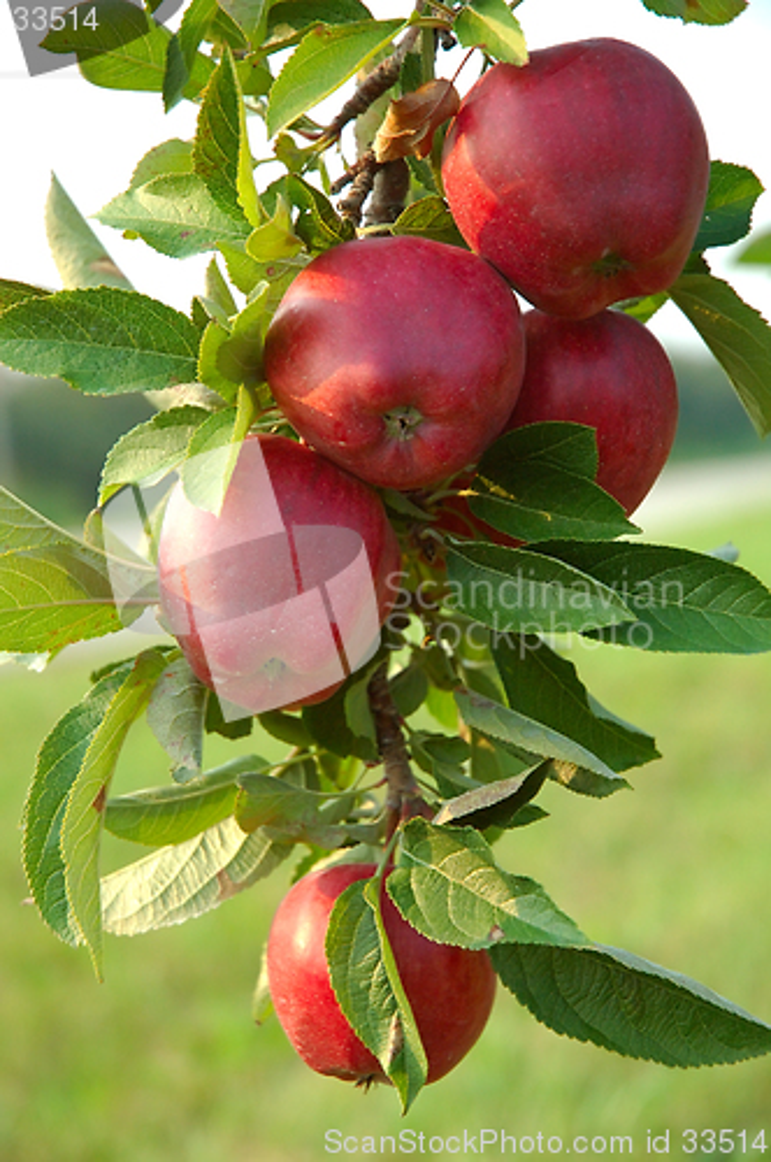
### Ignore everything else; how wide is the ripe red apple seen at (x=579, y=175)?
0.071 m

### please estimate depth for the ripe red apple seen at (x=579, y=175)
0.433 m

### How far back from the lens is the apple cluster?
0.439 m

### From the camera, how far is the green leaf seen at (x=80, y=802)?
0.450 m

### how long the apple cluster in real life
0.278 m

